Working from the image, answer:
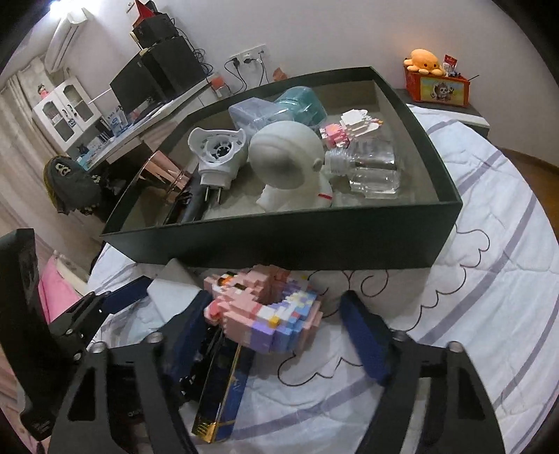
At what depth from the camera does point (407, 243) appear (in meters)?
0.088

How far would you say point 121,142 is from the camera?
1.008 m

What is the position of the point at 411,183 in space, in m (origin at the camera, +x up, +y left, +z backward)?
(0.040, -0.097, -0.129)

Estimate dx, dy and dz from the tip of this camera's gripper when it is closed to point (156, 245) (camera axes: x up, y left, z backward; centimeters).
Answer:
(3.2, 9.0, -1.5)

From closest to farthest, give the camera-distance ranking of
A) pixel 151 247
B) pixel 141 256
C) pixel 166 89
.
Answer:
1. pixel 151 247
2. pixel 141 256
3. pixel 166 89

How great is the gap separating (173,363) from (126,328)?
0.488 feet

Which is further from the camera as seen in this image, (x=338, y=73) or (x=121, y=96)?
(x=121, y=96)

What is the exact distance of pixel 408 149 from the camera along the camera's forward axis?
12.2 centimetres

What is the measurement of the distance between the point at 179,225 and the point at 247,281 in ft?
0.159

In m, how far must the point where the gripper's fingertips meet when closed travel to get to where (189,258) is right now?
0.073

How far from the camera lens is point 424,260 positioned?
0.098m

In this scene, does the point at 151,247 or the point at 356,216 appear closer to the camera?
the point at 356,216

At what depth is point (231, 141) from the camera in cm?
18.0

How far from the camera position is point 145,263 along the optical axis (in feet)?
0.648

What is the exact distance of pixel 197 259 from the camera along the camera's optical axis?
0.493 feet

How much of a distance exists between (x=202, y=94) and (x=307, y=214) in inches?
50.67

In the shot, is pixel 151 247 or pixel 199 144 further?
pixel 199 144

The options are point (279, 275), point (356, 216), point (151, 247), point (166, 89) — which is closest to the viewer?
point (356, 216)

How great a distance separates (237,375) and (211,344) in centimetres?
2.3

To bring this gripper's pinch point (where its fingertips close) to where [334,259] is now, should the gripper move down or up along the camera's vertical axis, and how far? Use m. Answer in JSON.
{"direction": "up", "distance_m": 0.026}

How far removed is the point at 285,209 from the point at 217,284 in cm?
6.0

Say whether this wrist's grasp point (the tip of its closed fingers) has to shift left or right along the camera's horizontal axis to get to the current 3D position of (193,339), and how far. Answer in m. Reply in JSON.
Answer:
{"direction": "left", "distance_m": 0.038}

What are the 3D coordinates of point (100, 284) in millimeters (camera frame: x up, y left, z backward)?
(-60, 232, -212)

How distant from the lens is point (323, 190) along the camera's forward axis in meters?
0.128

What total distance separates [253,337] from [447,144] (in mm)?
224

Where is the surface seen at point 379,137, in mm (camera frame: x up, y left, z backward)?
(89, -90, -156)

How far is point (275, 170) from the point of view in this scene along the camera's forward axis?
11.9 centimetres
